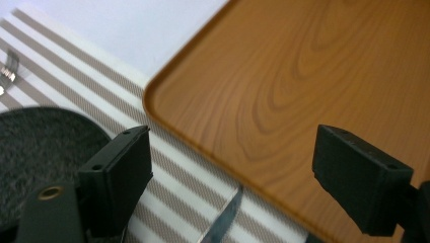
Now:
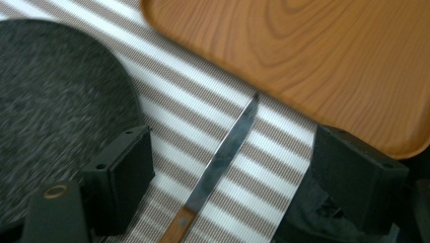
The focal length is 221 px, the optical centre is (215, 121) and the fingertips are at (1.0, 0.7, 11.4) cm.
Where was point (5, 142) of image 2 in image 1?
out of view
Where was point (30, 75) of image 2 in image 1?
[38, 155]
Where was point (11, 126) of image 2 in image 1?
[9, 201]
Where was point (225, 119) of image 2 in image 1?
[209, 210]
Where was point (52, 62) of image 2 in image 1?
[59, 144]
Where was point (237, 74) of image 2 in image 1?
[224, 166]
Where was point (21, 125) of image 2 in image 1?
[18, 201]
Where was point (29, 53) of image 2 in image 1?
[41, 135]
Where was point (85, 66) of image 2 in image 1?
[87, 150]
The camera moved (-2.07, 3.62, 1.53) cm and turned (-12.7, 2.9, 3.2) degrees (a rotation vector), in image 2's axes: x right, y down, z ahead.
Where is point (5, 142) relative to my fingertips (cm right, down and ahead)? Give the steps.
Same point in image 1: out of view, so can't triangulate
Estimated depth ≈ 18.0 cm
Right of the camera ≈ -17.3 cm
Down from the camera ≈ 1.7 cm
From the fingertips = (right, down, depth) - fingertips = (-17.3, 1.7, 18.0) - (1.0, 0.7, 11.4) = (-18.3, 1.0, 6.6) cm
Is that point where the fingertips would close? no
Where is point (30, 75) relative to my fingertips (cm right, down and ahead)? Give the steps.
Same point in image 1: (38, 155)
Lens distortion: small
Without the rotation = (38, 155) rotated by (12.7, -2.9, -3.2) degrees = (23, 117)
Parallax in y = 117 - 75 = 42 px
Pixels from centre = 117 - 121 = -4 px
Depth = (focal length * move down - pixels from centre * move ahead) / parallax = (221 * 3.62 - (-4) * 1.53) / 42 = (800.02 - (-6.12)) / 42 = 806.14 / 42 = 19.2 cm
Right of the camera ≈ -16.2 cm
Down from the camera ≈ -4.1 cm
From the fingertips = (right, down, depth) - fingertips = (-16.2, -4.1, 19.2) - (1.0, 0.7, 11.4) = (-17.2, -4.8, 7.8) cm
Is that point where the fingertips would close? no
